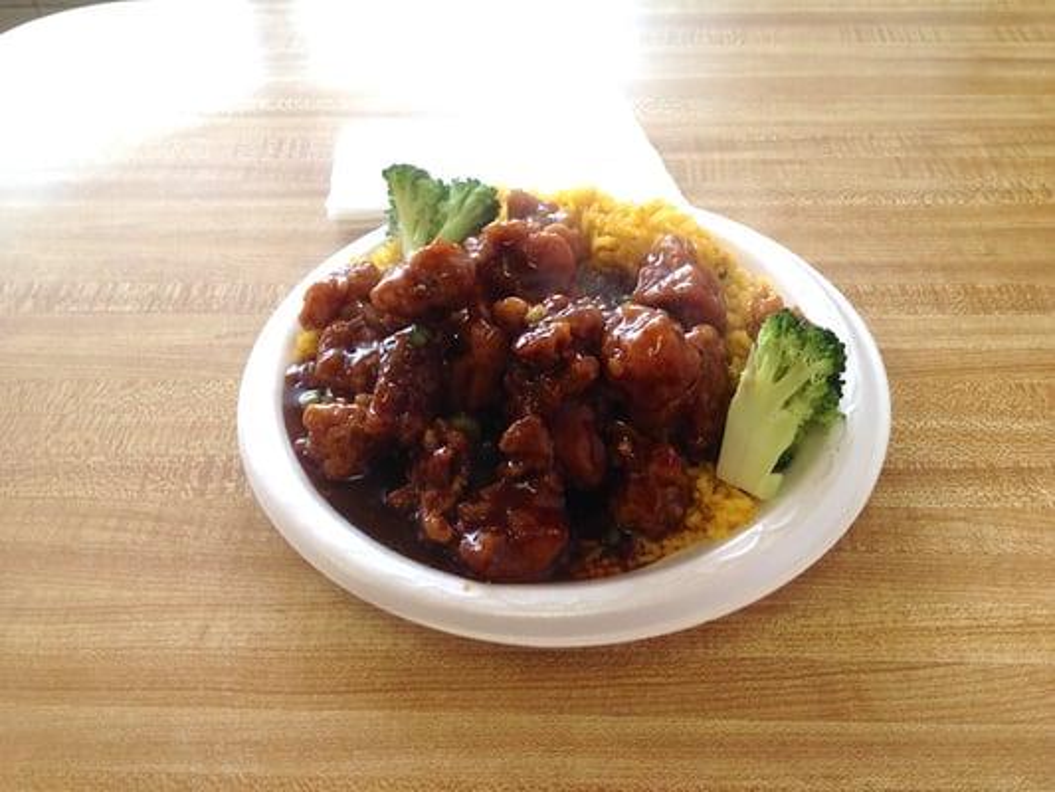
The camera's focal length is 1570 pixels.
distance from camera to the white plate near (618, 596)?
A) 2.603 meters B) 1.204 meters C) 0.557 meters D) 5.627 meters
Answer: C)
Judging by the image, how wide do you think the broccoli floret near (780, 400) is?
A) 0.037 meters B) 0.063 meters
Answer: A)
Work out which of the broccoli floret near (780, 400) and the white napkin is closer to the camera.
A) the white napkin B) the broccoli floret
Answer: B)
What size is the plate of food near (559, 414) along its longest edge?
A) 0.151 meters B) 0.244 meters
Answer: B)
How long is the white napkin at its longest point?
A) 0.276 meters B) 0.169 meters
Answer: B)
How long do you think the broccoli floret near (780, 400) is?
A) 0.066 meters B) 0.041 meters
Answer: A)
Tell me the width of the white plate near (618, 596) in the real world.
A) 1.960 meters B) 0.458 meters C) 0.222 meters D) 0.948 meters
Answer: C)
